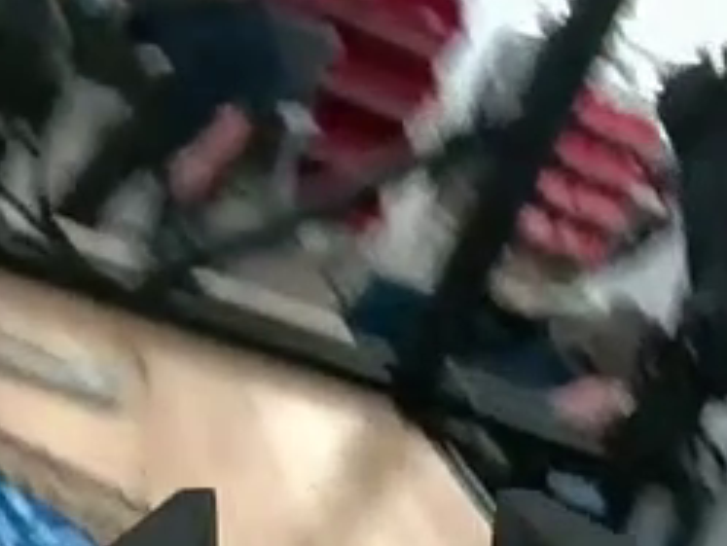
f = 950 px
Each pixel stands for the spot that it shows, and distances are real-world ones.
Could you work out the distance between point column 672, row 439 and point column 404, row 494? About 0.332 metres
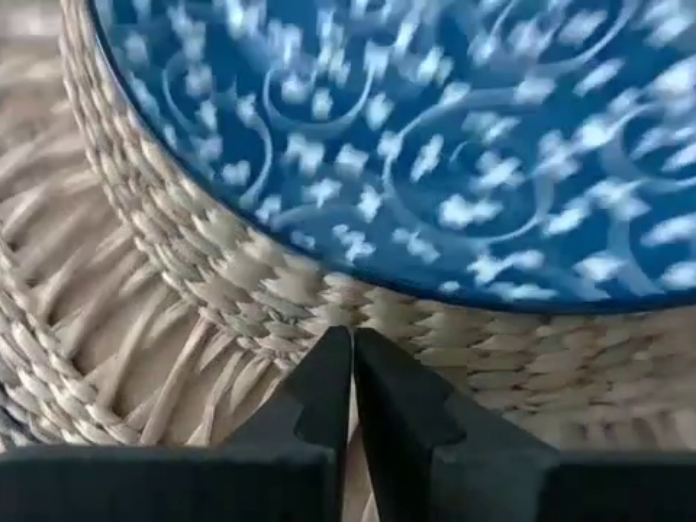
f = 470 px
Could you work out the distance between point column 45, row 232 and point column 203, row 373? About 0.066 metres
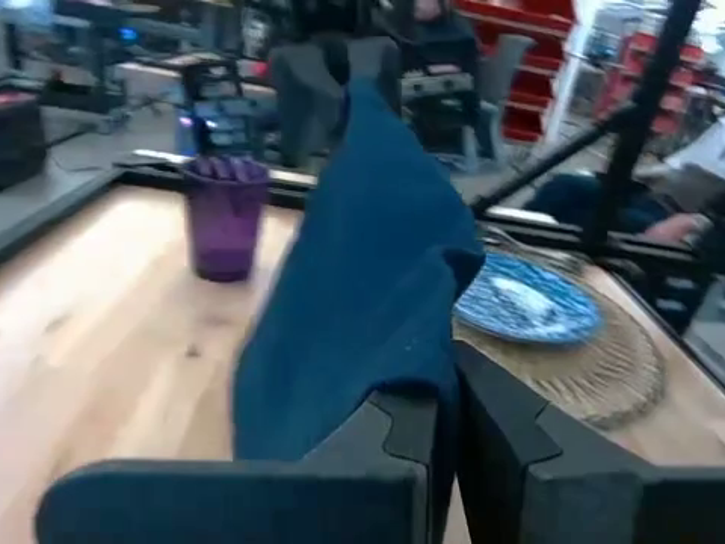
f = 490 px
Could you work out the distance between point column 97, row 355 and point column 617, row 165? About 0.721 metres
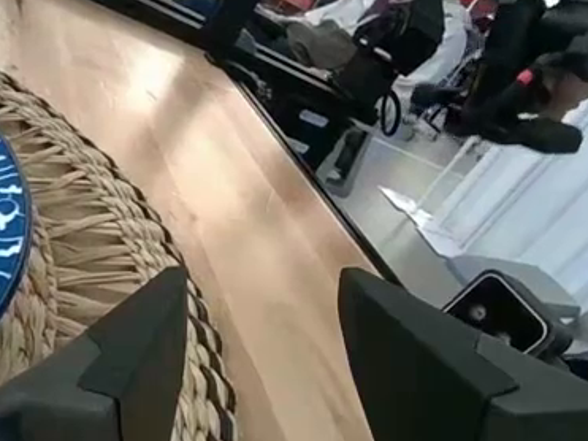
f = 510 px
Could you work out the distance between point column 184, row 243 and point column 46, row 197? About 0.067 metres
